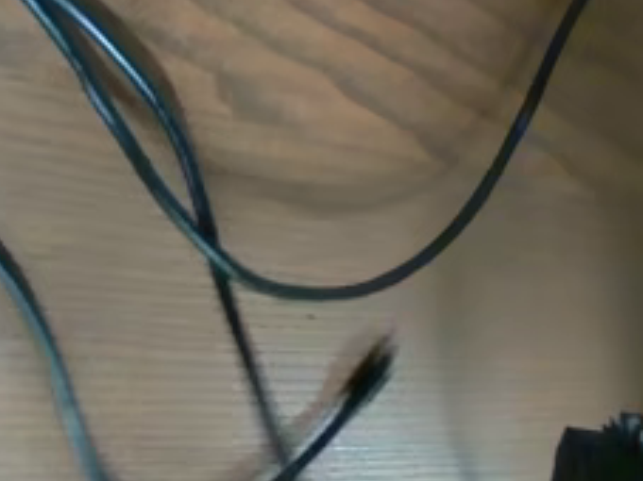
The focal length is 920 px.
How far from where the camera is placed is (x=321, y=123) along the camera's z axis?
0.968 ft

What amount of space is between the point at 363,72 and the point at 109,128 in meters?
0.092

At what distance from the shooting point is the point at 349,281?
337 mm

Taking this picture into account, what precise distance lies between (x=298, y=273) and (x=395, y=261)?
4.6cm

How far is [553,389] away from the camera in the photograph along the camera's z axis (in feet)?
1.518

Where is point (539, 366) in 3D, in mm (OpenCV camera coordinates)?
(94, 55, 445)

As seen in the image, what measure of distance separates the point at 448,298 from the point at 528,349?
72mm

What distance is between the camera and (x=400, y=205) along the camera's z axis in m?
0.337

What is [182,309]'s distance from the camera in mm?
291

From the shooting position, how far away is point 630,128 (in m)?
0.409

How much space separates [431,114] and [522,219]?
3.20 inches

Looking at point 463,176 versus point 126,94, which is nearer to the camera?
point 126,94

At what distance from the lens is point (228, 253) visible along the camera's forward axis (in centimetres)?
29.3

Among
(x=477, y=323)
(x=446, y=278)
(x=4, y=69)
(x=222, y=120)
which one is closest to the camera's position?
(x=4, y=69)

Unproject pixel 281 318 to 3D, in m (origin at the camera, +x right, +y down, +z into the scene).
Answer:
(-0.015, 0.026, 0.322)

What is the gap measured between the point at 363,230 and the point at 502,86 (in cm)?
7.4

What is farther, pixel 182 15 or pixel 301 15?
pixel 301 15

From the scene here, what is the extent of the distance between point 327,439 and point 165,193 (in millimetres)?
143

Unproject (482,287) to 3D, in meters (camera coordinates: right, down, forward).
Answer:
(0.062, 0.018, 0.391)

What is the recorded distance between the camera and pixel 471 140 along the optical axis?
0.346 meters

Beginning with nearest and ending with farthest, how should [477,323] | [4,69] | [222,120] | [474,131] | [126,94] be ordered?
[4,69]
[126,94]
[222,120]
[474,131]
[477,323]

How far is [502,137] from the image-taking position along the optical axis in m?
0.358
